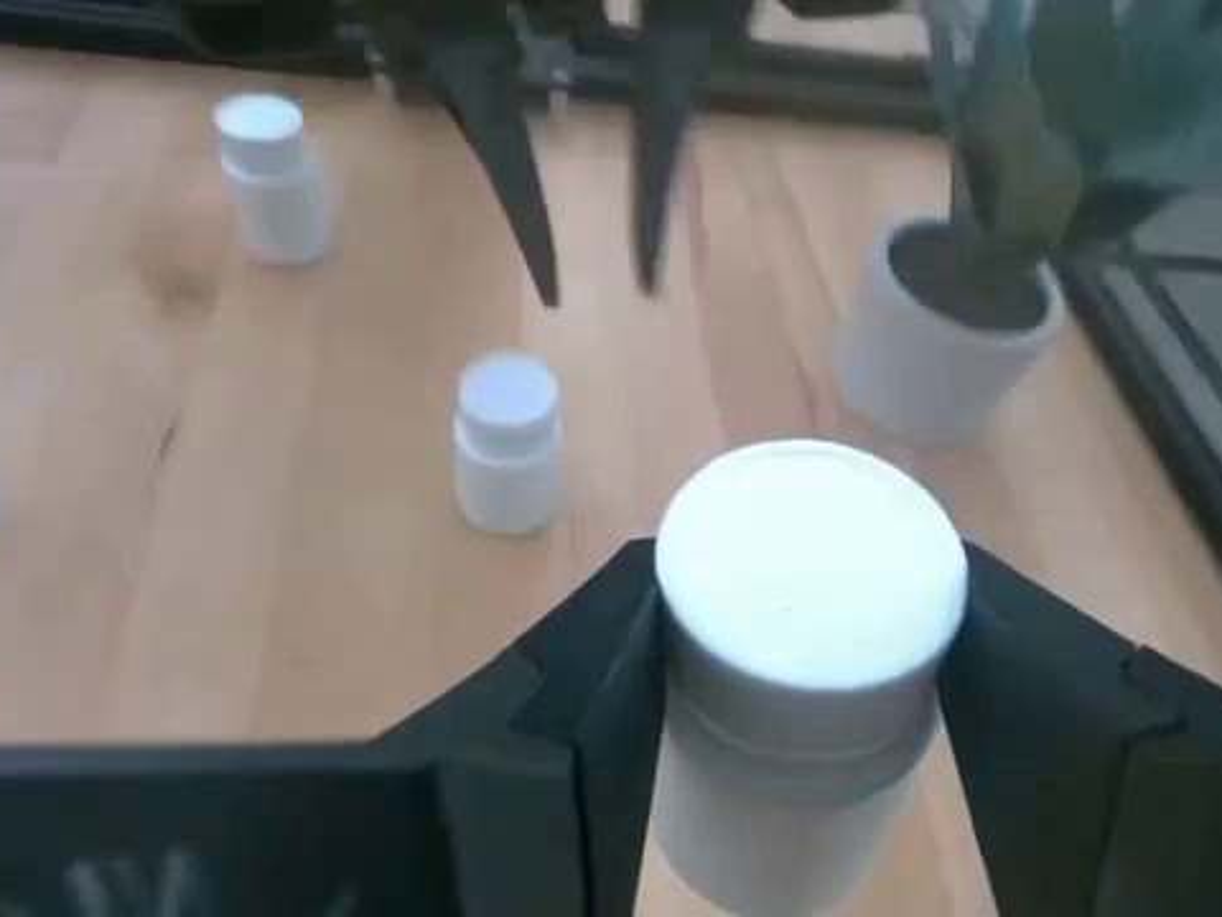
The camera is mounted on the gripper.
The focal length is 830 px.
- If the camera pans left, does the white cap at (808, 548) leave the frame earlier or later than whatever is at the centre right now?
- earlier
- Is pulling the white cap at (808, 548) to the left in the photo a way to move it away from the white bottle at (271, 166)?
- no
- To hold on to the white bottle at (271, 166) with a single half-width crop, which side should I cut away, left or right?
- right
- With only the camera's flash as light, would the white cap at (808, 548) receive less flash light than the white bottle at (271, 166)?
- no
